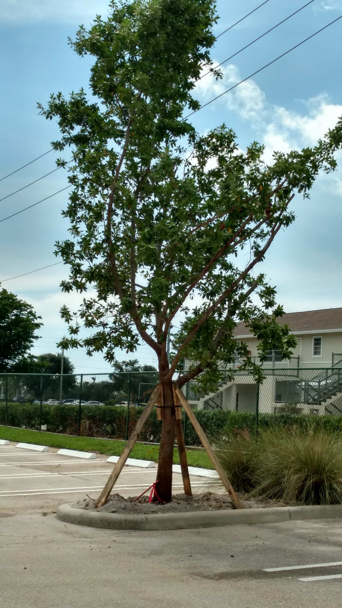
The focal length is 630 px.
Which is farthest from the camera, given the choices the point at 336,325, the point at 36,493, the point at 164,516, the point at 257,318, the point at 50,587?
the point at 336,325

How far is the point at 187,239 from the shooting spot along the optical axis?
8500 mm

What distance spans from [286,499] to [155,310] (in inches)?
136

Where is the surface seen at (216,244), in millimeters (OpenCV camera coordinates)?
(593, -778, 8336)

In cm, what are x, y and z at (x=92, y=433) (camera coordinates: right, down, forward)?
(-284, 471, 2308)

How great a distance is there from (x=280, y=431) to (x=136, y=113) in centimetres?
579

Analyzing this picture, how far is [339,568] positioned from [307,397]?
13.1 m

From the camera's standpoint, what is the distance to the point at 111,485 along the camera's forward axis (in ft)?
28.2

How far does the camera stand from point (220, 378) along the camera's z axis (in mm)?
8930

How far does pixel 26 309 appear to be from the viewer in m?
62.8

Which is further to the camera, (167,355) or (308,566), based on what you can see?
(167,355)

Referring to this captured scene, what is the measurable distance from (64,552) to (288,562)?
2339 millimetres

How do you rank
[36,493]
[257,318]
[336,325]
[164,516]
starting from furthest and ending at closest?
1. [336,325]
2. [36,493]
3. [257,318]
4. [164,516]

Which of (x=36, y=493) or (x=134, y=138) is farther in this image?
(x=36, y=493)

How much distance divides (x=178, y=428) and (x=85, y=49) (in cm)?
582

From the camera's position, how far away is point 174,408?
30.6 ft

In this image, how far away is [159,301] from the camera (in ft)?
26.6

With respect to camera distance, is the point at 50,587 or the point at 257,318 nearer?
the point at 50,587

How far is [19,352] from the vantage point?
204 ft

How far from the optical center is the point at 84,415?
23625 mm

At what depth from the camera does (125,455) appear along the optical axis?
8.61 m

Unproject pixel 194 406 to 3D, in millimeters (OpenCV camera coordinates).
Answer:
(1127, 4894, 30344)

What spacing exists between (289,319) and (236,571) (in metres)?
34.7
